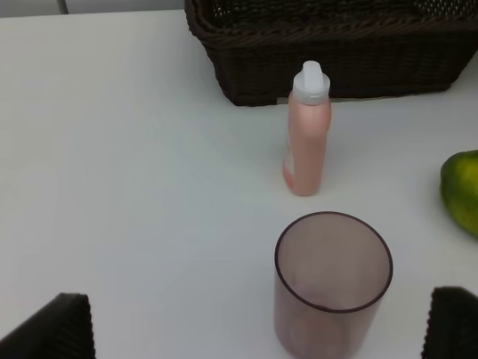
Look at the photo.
To line up with the pink bottle at pixel 309,101, the gripper should sidestep right.
Considering only the image's vertical axis, the way the pink bottle at pixel 309,101 lies from the cup at pixel 333,261 is up.
Sliding the cup at pixel 333,261 over to the dark basket at pixel 391,26 would move it in the image in this vertical direction: up.
In this photo, the way the pink bottle at pixel 309,101 must go, left or right, to reach the dark basket at pixel 391,26 is right.
To line up with the gripper, the cup at pixel 333,261 should be shifted sideways, as seen in the image, to the left.
